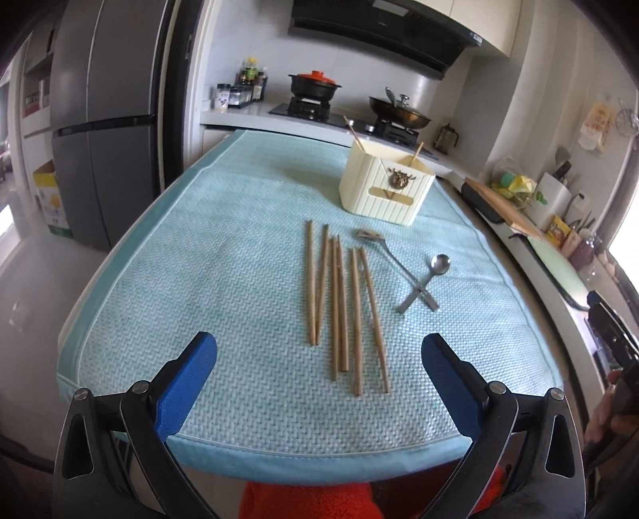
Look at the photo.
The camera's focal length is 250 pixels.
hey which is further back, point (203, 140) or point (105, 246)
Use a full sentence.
Between point (203, 140) and point (105, 246), the more distant from the lens is point (105, 246).

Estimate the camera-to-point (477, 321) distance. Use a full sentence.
The distance from the camera to point (477, 321) is 33.6 cm.

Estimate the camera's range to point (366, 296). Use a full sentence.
From where the picture was taken, point (366, 296) is about 32.6 cm away.

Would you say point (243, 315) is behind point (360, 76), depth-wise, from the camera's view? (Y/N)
N

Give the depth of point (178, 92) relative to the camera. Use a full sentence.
The estimated depth of point (178, 92) from the camera is 60.6 cm.

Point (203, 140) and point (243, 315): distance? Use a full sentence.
Point (203, 140) and point (243, 315) sit about 86.3 cm from each other.

